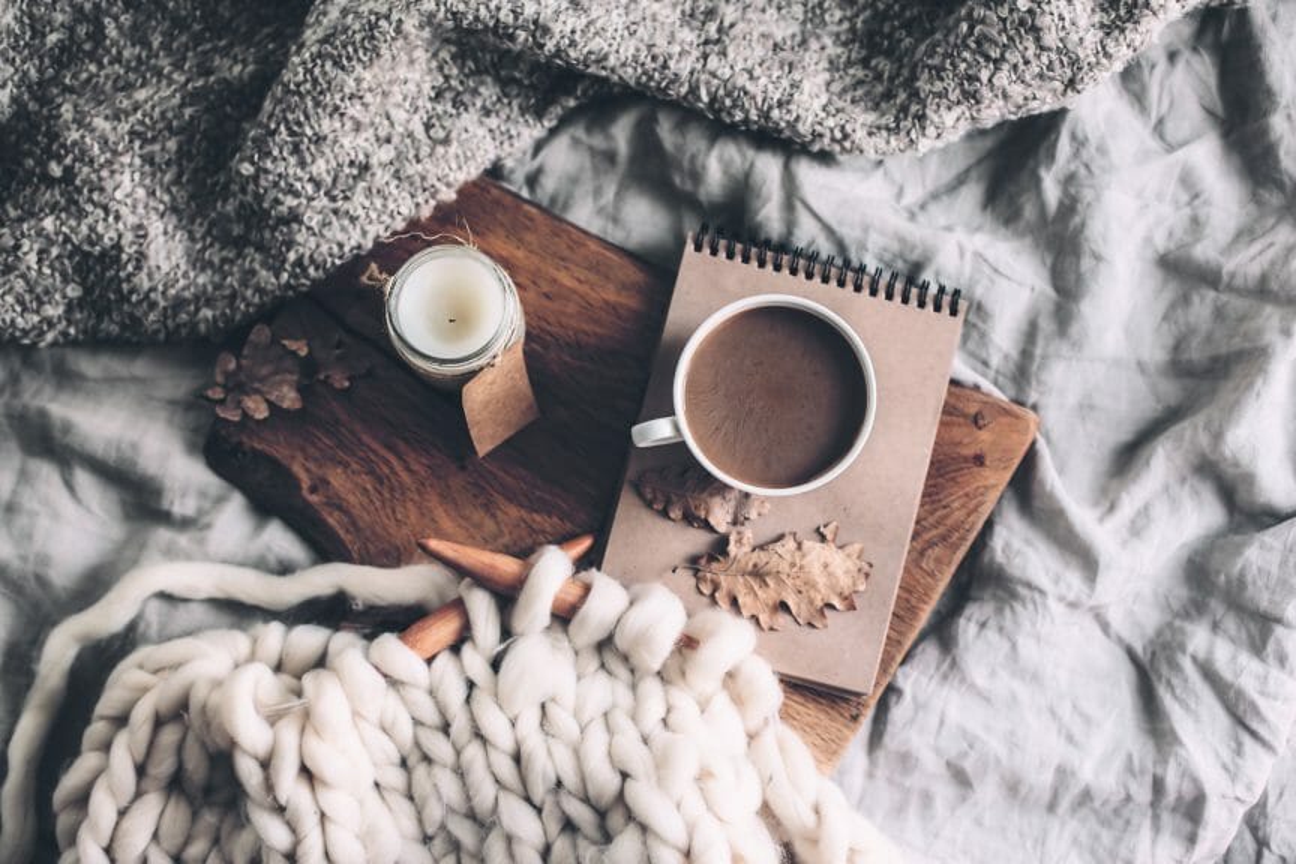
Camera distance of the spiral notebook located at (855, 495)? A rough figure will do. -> about 31 inches
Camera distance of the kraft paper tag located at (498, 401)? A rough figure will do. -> about 30 inches
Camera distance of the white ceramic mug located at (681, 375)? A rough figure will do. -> about 29 inches
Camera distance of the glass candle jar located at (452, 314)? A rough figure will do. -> about 29 inches
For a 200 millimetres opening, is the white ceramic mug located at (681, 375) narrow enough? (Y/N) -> Y
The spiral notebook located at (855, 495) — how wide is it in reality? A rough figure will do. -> about 6 inches
